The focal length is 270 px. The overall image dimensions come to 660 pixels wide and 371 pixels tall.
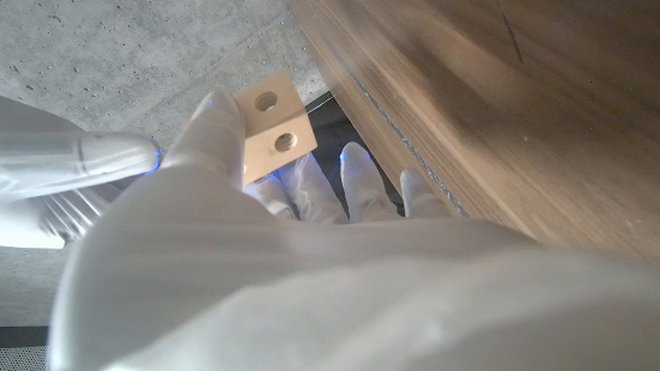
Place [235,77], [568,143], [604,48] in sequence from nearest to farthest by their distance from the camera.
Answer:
[604,48] < [568,143] < [235,77]

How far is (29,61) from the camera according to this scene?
0.51m

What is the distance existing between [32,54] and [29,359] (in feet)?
3.99

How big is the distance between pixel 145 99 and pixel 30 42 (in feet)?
0.65

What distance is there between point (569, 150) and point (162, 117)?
815 millimetres

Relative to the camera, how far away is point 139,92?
63.8 cm

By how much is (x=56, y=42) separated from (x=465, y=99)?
0.72 metres

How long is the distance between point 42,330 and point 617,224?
1.78 meters

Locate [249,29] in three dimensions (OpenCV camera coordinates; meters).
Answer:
(-0.194, -0.344, 0.658)

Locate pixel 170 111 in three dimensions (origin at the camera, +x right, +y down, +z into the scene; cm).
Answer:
(-42.2, -17.7, 70.4)

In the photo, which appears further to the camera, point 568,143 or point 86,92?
point 86,92

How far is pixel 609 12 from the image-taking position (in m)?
0.09

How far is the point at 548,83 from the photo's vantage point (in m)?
0.12

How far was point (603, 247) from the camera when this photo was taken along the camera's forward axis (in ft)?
0.44

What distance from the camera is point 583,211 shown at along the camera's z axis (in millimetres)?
134

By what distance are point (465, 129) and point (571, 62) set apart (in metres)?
0.10

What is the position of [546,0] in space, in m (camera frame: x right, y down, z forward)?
(0.078, -0.061, 0.103)

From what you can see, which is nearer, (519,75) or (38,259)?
(519,75)

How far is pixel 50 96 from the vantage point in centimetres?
56.1

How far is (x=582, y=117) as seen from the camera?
0.11 metres

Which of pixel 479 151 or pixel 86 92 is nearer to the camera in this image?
pixel 479 151

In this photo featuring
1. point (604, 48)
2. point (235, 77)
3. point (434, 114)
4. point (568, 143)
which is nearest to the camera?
point (604, 48)

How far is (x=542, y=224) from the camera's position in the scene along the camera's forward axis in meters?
0.17
